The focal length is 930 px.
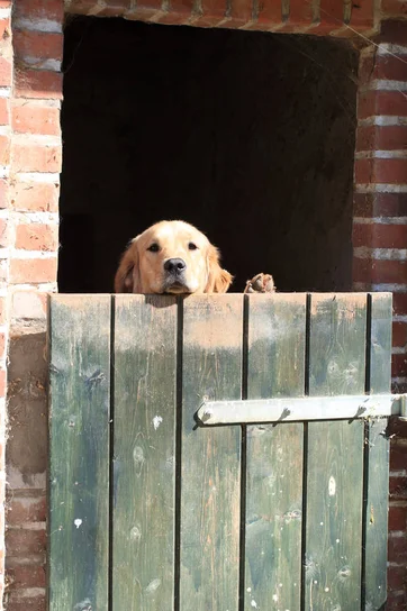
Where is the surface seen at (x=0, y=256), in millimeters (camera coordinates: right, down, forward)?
(-638, -154, 2935)

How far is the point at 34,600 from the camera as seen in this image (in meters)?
3.24

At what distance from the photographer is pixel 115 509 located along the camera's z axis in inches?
120

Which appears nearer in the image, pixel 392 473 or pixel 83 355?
pixel 83 355

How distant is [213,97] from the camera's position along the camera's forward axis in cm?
750

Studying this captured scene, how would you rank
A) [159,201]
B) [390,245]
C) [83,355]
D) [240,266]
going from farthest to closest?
[159,201] > [240,266] > [390,245] > [83,355]

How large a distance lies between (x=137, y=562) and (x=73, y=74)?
674 centimetres

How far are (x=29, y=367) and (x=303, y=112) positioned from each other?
2706 millimetres

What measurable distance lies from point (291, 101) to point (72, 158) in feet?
13.2

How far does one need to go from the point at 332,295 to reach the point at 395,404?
0.47 meters

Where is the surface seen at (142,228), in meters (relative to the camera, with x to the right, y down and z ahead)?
(-0.60, -0.76, 9.16)

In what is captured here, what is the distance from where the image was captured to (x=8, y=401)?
124 inches

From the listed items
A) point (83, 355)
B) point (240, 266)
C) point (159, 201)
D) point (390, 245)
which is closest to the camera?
point (83, 355)

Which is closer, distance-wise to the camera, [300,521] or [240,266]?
[300,521]

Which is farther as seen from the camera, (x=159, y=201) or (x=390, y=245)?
(x=159, y=201)

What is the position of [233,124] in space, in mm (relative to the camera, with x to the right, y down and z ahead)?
(222, -1351, 6934)

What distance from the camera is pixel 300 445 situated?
3221 mm

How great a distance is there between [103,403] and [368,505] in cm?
103

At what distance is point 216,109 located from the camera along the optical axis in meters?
7.45

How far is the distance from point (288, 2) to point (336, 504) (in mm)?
1822

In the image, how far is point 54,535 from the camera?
301 centimetres

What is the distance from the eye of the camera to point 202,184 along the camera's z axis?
782 centimetres

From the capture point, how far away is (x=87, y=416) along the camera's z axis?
3.02m
